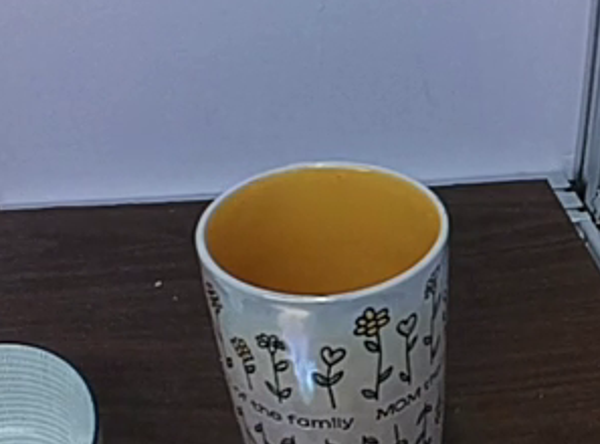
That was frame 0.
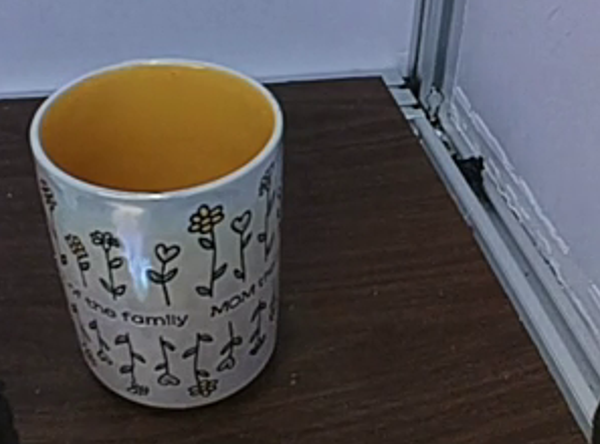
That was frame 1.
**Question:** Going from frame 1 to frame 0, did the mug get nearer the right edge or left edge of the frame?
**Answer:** Right edge.

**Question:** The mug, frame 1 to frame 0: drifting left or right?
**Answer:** Right.

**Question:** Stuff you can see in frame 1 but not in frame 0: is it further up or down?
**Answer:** Down.

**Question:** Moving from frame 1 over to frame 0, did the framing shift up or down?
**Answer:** Up.

